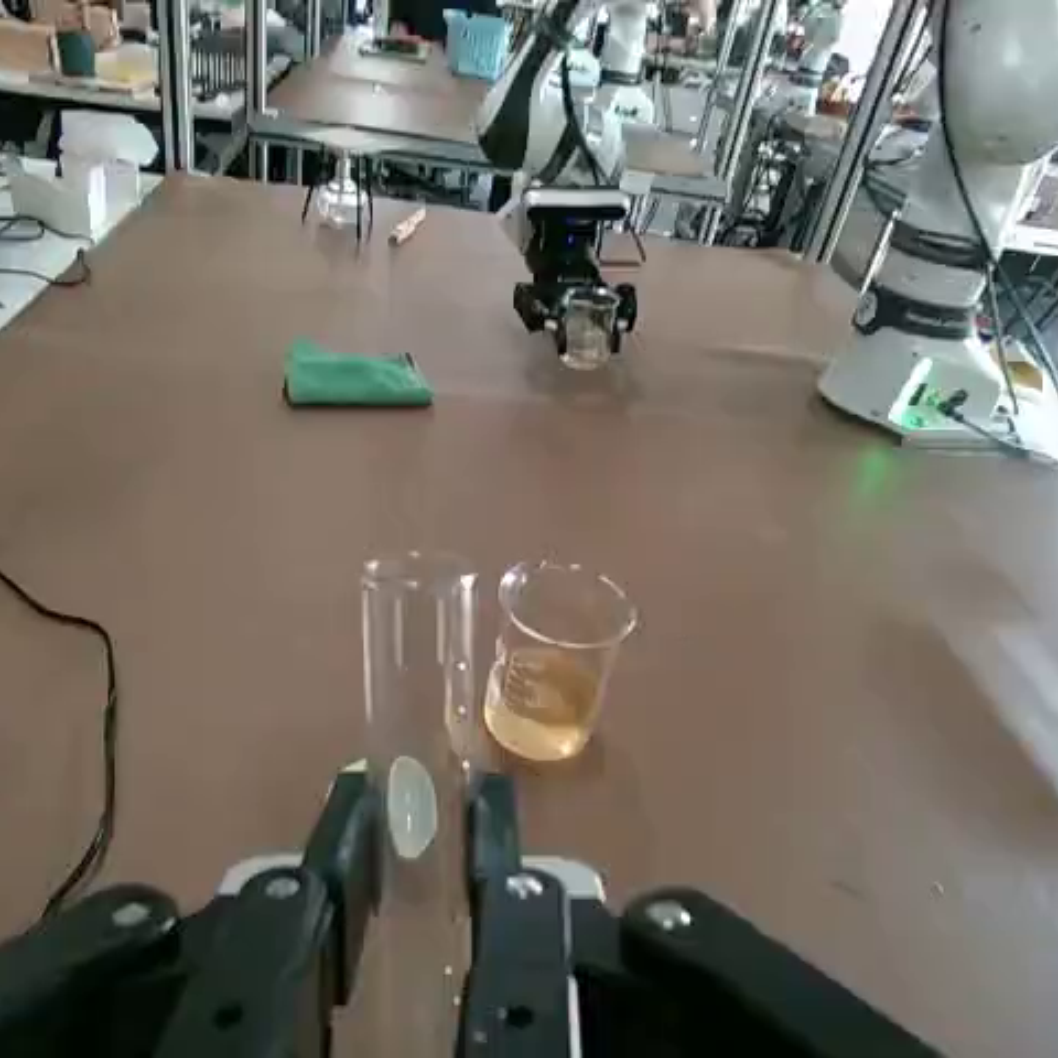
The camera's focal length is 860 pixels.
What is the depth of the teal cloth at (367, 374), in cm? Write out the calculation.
True size: about 14.1 cm
Edge pixels: (284, 372), (421, 376)
Size in pixels = sqrt((421 - 284)^2 + (376 - 372)^2) = 137 px
Depth = focal length * true size / size in pixels = 860 * 14.1 / 137 = 88.5 cm
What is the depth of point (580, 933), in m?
0.11
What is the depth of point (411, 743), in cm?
13.7
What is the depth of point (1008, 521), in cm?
84.5
